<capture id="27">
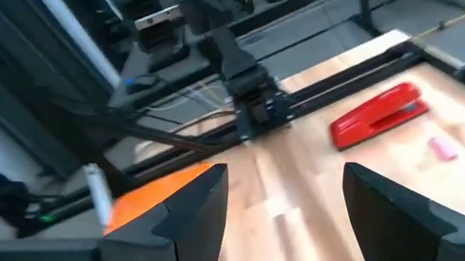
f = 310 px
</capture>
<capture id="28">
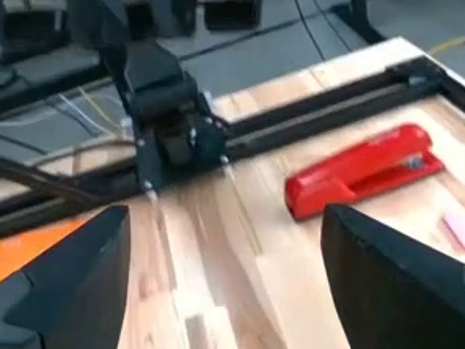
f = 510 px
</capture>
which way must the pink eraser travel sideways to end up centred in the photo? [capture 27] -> Left
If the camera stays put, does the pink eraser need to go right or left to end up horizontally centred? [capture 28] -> Left
